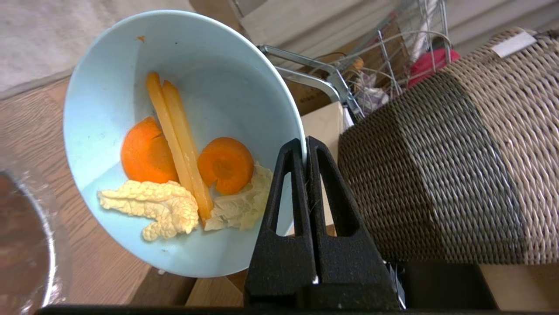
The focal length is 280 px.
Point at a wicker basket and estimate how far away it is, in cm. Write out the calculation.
Location: (449, 156)
Edge pixels: (448, 66), (448, 261)
Size in pixels = 261 - 66 = 195 px
Physical size: about 36.9 cm
Depth = focal length * physical size / size in pixels = 280 * 36.9 / 195 = 53.0 cm
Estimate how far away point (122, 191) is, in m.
0.160
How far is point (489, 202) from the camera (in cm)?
46.0
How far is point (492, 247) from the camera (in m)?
0.485
